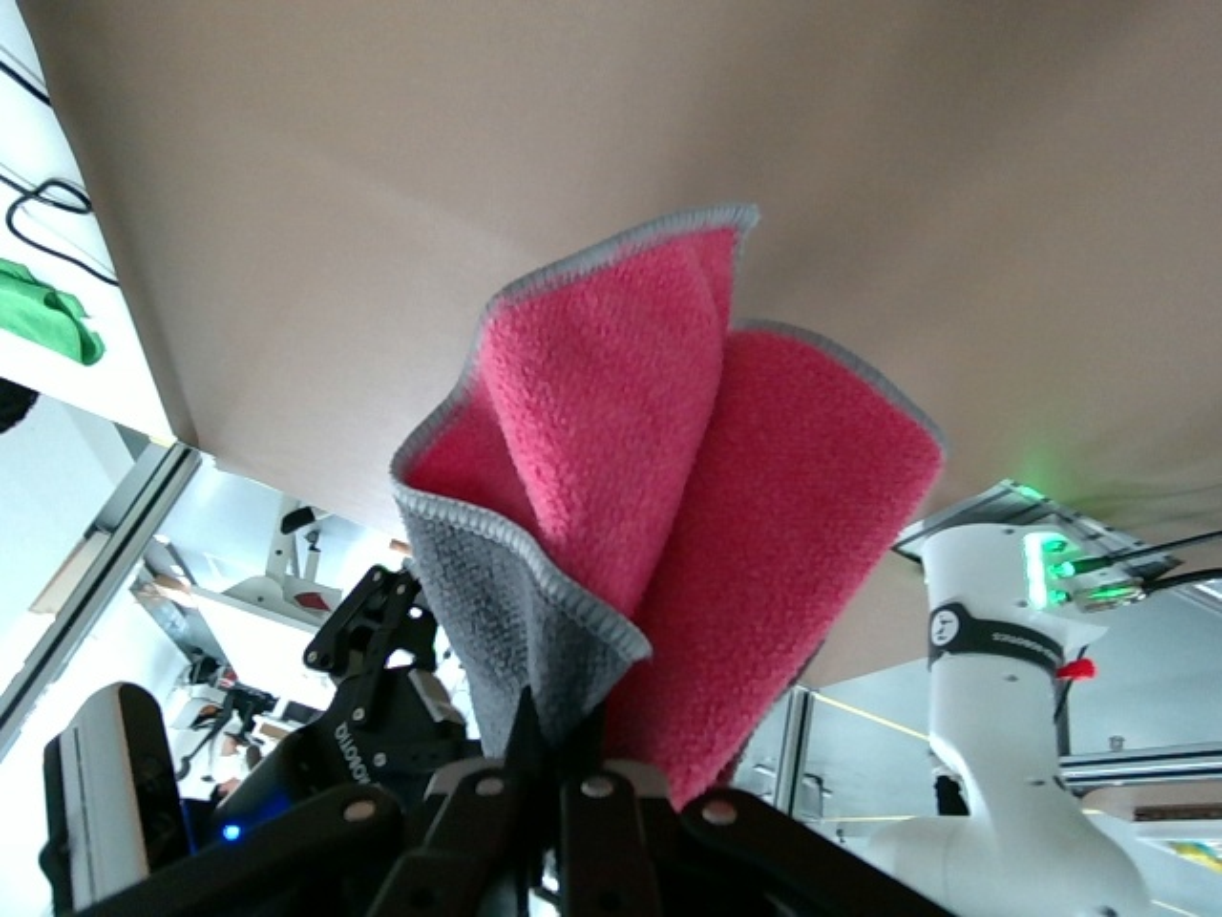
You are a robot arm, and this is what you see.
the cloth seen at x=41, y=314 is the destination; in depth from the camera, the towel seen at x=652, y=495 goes farther
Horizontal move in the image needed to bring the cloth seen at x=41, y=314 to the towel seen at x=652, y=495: right.
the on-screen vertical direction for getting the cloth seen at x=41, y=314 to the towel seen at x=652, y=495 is down
